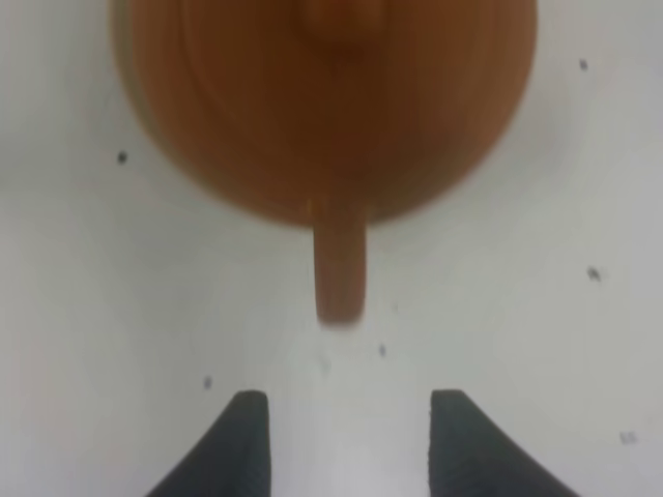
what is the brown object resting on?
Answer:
The brown object is on a pale surface with scattered dark specks.
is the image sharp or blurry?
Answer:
It's blurry, with soft edges and little fine detail.
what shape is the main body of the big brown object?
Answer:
round, with a curved edge
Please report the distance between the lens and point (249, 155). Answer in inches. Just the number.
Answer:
7.7
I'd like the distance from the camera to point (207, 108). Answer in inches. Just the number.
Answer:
7.6
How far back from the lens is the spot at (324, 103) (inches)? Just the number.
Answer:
7.5
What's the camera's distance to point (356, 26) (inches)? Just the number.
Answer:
7.3
